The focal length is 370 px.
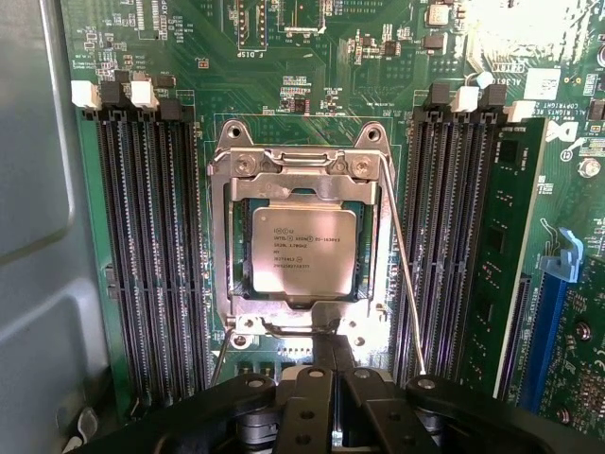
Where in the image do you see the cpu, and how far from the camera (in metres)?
(303, 251), 0.159 metres

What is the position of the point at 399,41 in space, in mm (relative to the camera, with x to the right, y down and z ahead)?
(37, -73, 142)

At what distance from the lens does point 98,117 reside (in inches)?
5.38

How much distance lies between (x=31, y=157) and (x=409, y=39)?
0.472 feet

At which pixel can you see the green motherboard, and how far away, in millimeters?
(313,86), 146 millimeters

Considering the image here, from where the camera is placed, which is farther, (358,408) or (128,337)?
(128,337)

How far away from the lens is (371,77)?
145mm

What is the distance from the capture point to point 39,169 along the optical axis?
130 millimetres

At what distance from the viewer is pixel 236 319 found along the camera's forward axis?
169mm

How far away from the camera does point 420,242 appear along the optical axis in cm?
16.2

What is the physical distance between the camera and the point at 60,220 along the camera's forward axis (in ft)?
0.468

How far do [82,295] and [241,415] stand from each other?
107 millimetres

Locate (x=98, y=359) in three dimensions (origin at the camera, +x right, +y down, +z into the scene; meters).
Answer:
(-0.095, 0.060, 0.173)

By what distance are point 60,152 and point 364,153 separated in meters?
0.118

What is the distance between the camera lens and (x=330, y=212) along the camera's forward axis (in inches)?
6.04

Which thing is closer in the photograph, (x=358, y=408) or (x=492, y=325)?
(x=358, y=408)

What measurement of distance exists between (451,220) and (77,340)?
6.61 inches

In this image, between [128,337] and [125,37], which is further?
[128,337]

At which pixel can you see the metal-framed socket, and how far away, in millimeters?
(232, 237), 161 millimeters

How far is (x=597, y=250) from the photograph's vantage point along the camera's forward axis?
0.544 ft
